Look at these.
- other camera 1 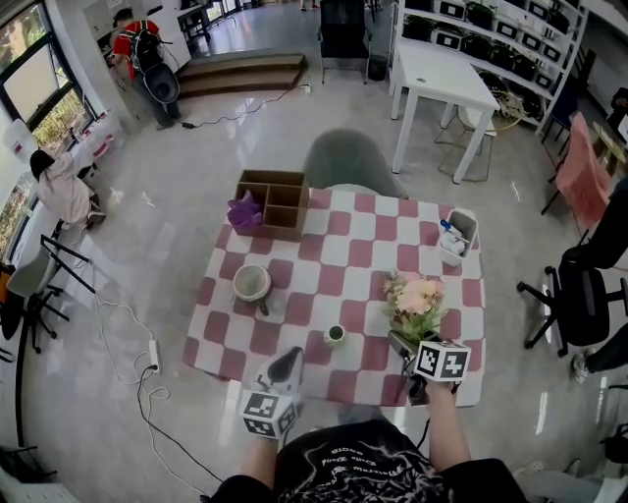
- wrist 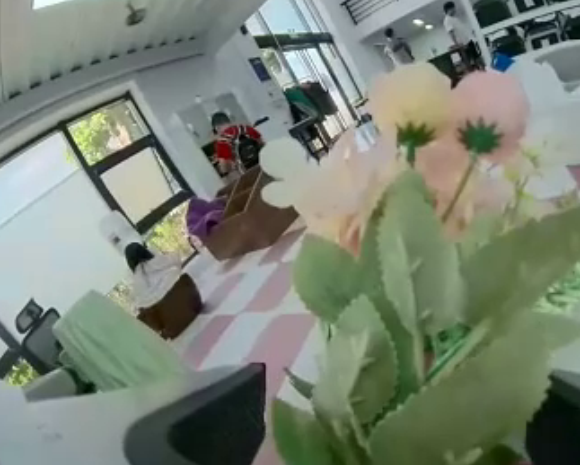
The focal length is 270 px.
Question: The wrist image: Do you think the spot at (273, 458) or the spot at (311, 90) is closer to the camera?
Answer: The closer one is the spot at (273, 458).

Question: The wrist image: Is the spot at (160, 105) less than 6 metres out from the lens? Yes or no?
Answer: yes

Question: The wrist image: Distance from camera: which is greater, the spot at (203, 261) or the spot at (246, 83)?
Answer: The more distant is the spot at (246, 83).

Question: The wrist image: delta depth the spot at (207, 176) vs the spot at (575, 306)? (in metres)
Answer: About 3.21 metres further away.

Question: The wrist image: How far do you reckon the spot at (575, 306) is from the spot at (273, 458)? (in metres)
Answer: approx 0.18 metres

